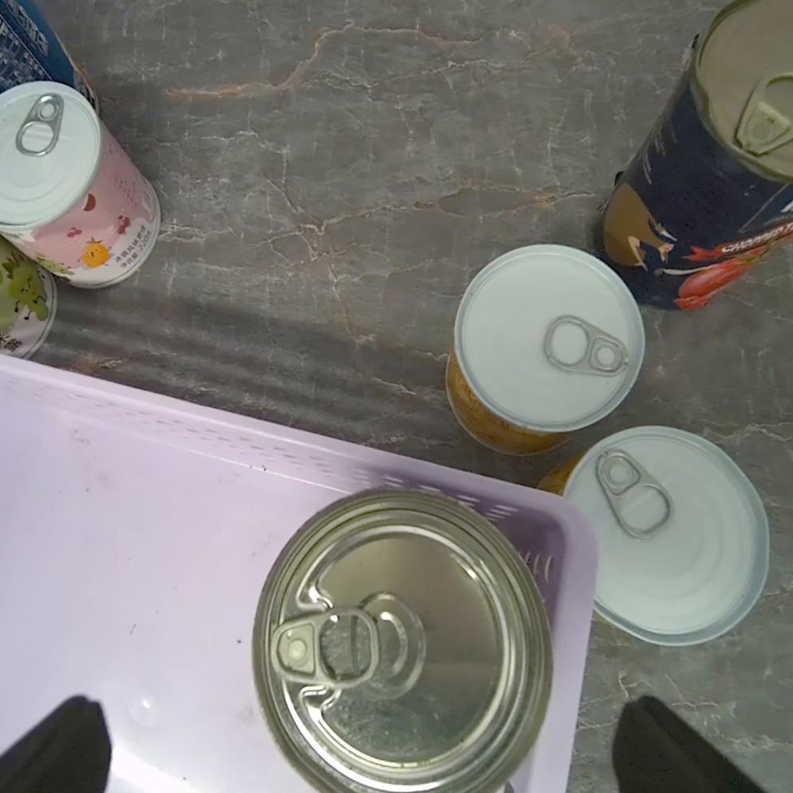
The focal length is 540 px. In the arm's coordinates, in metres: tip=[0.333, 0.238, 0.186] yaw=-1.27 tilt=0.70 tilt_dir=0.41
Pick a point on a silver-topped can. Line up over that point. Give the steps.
Silver-topped can: at (402, 626)
Where the gripper would land: (377, 667)
Gap right in the picture ≈ 0.008 m
Gap up in the picture ≈ 0.011 m
Picture right, in the arm's axes = (cos(yaw), sin(yaw)) = (cos(-1.27), sin(-1.27)) = (0.296, -0.955)
Picture up, in the arm's axes = (-sin(yaw), cos(yaw)) = (0.955, 0.296)
Move = gap right × picture right + gap up × picture up = 0.008 × (0.296, -0.955) + 0.011 × (0.955, 0.296) = (0.013, -0.004) m
New position = tip + move = (0.333, 0.238) + (0.013, -0.004) = (0.346, 0.234) m
Length of the move = √(0.013² + (-0.004)²) = 0.014 m
Lined up before moving (within 0.02 m)? 0.014 < 0.02, so yes
